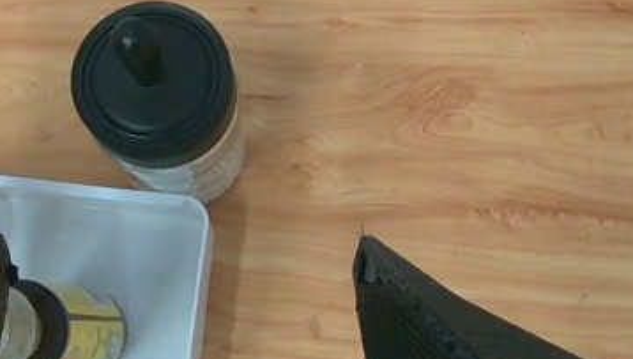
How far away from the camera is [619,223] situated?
39.0 centimetres

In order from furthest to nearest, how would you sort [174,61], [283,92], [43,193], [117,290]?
[283,92]
[117,290]
[43,193]
[174,61]

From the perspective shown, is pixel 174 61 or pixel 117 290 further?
pixel 117 290

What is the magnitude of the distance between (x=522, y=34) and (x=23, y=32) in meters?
0.264

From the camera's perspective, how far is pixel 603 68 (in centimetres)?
40.6

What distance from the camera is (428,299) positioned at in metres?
0.109

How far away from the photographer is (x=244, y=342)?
0.367 meters

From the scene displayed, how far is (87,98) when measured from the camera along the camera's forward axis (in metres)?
0.281

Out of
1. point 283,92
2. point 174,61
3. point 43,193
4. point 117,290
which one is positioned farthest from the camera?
point 283,92

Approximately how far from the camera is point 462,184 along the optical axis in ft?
1.279

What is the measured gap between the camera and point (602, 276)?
0.384 m

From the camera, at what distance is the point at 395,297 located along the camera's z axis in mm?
114

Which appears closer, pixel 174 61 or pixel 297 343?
pixel 174 61

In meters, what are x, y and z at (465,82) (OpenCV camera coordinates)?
(0.074, -0.050, 0.401)

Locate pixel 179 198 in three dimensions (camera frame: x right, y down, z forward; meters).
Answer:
(-0.063, 0.009, 0.340)

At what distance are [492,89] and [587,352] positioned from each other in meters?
0.133

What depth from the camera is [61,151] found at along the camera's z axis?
383mm

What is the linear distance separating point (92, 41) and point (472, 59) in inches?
8.05

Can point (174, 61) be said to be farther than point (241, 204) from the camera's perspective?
No

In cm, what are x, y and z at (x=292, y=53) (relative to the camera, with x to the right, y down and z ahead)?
(-1.4, -6.6, 40.0)

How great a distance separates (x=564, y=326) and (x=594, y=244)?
42mm

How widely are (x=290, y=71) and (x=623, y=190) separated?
172mm

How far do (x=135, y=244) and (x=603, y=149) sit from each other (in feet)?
0.774
